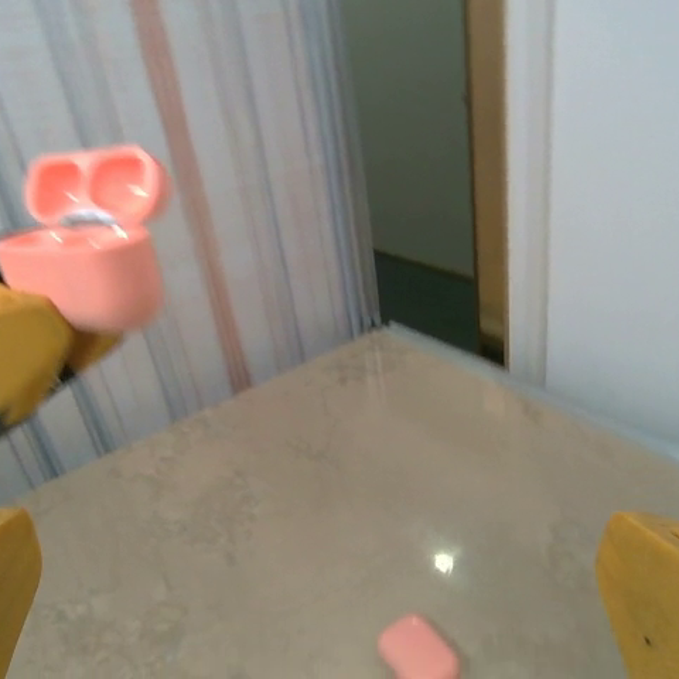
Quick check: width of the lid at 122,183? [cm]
Probably around 1.9 centimeters.

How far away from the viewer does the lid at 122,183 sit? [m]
Roughly 0.170 meters from the viewpoint.

